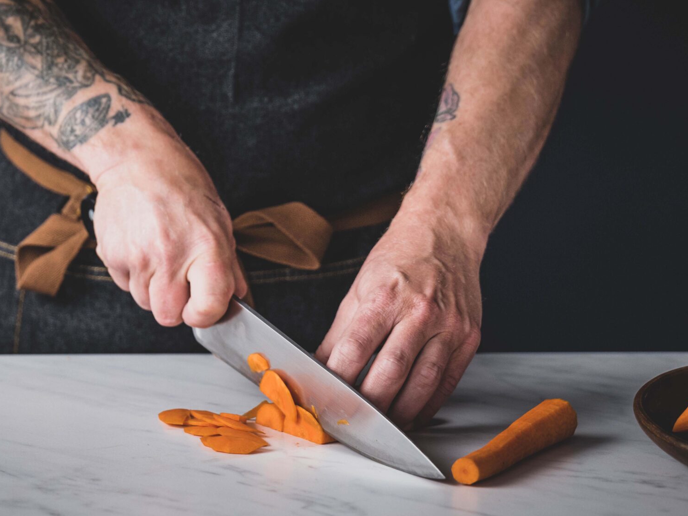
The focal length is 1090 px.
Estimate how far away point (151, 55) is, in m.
1.081
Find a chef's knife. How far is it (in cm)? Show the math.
Location: (313, 388)
Edge pixels: (219, 322), (443, 477)
Span in the image = √((443 − 219)² + (477 − 322)²) = 272 px
Real span ≈ 19.7 cm
Distance from the camera = focal length × real span ÷ span in the image = 1090 × 19.7 ÷ 272 = 78.9 cm
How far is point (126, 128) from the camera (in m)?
0.924
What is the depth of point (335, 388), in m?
0.770
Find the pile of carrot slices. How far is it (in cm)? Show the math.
Location: (263, 415)
Edge pixels: (163, 422), (341, 422)
Span in the image = 341 − 163 = 178 px
Real span ≈ 13.2 cm
Distance from the camera = focal length × real span ÷ span in the image = 1090 × 13.2 ÷ 178 = 80.8 cm
